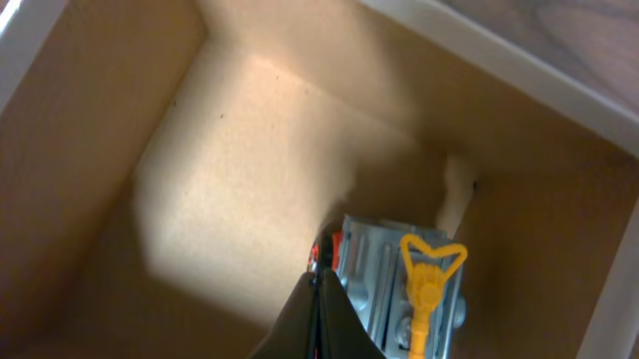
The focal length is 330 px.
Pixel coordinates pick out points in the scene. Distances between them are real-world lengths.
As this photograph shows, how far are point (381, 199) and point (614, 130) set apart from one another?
0.106 metres

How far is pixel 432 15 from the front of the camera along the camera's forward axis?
0.299 ft

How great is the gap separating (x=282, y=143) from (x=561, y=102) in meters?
0.126

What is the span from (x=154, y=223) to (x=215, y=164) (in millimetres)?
45

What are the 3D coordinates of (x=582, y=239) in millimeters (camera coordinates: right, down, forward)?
(94, 22, 113)

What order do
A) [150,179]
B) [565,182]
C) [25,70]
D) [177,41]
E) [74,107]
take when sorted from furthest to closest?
[150,179] > [177,41] > [565,182] > [74,107] > [25,70]

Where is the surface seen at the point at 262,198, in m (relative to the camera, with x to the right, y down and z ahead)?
(-0.030, 0.012, 0.179)

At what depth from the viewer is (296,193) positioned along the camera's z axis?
0.181 meters

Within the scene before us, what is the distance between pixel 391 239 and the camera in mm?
126

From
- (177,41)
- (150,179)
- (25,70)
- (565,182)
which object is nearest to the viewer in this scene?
(25,70)

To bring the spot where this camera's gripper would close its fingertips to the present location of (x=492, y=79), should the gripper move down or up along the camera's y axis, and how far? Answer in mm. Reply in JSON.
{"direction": "up", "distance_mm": 66}

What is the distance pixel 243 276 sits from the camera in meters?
0.176

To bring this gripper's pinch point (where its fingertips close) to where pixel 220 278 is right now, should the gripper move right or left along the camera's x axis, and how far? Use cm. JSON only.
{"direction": "left", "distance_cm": 5.2}

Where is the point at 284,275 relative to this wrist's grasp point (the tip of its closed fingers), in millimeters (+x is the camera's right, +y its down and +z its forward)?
(-18, 19, 84)

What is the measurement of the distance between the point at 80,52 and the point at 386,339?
0.141m

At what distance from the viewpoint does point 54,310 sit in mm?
156

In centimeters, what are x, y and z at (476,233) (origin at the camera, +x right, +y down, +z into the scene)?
(8.6, 3.0, 17.3)

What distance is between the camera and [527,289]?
0.128 metres

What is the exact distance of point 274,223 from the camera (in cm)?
17.9

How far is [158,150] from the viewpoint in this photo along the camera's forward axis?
0.173 metres

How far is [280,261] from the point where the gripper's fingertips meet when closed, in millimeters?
87

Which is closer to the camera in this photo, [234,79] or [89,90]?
[89,90]

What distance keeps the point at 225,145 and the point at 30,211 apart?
8.8 cm

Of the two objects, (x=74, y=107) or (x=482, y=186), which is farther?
(x=482, y=186)

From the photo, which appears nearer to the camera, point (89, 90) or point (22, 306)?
point (89, 90)

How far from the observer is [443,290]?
118mm

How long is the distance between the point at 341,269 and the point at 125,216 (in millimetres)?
119
